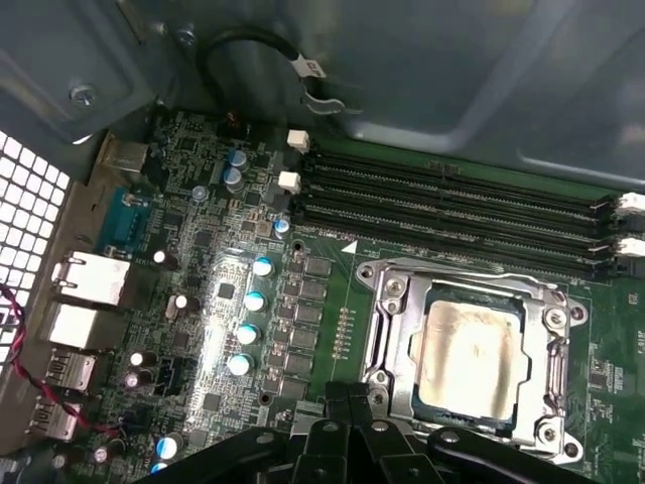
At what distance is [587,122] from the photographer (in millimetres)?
151

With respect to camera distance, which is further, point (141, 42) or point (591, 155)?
point (591, 155)

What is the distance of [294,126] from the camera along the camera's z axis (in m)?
0.192

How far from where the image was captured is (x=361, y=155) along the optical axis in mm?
189

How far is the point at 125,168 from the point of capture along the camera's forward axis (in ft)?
0.527

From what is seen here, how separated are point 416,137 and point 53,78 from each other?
0.143m

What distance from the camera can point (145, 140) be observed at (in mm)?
188

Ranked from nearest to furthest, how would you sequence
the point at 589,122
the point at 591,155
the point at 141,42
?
1. the point at 141,42
2. the point at 589,122
3. the point at 591,155

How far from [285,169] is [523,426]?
14.7 centimetres

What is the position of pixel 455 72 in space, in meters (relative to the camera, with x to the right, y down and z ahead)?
(0.048, -0.062, 0.142)

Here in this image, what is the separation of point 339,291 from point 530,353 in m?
0.083

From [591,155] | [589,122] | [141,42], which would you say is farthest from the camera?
[591,155]

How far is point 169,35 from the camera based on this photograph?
0.140 meters

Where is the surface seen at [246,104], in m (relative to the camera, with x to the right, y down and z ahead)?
(-0.034, -0.065, 0.182)

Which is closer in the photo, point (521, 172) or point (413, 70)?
point (413, 70)

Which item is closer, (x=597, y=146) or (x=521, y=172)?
(x=597, y=146)

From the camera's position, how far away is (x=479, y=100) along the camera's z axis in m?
0.153

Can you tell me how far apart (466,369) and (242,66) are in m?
0.150

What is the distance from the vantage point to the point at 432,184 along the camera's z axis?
18.5cm

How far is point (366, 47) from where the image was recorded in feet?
0.457

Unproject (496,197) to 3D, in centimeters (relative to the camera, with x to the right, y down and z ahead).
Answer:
(8.2, -2.3, 18.5)

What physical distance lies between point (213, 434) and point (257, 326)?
46 mm

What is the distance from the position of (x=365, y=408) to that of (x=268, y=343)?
5.8 cm
